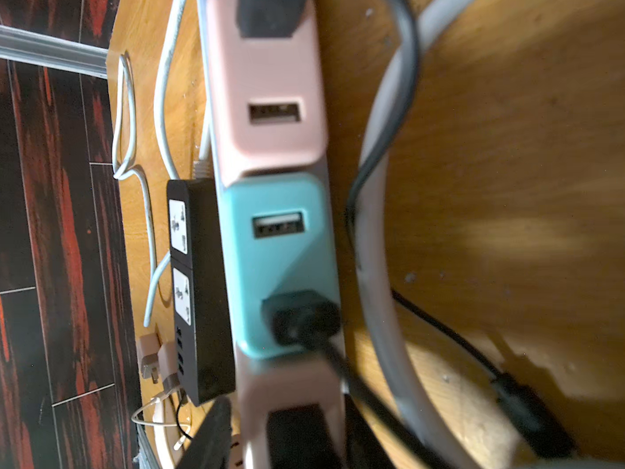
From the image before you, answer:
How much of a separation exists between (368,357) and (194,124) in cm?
20.9

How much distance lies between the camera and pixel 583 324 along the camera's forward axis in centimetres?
7.8

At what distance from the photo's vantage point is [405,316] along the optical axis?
0.363 ft

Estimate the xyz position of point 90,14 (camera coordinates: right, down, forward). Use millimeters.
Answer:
(-381, -352, 470)

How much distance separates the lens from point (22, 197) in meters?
0.502

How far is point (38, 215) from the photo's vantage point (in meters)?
0.518

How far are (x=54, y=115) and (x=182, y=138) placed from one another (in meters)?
0.507

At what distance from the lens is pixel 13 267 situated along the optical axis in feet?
1.613

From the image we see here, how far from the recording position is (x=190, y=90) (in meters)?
0.235

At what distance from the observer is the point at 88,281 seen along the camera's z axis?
574 millimetres

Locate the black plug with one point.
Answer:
(303, 442)

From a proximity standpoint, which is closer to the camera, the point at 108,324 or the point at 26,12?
the point at 26,12

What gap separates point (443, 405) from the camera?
10.4 centimetres

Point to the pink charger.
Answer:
[254,382]

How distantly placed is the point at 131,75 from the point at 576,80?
0.471 metres

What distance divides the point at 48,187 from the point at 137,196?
0.929 feet

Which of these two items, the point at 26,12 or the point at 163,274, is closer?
the point at 163,274

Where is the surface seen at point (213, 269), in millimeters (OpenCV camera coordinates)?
(-70, 23, 200)

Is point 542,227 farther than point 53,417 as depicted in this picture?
No
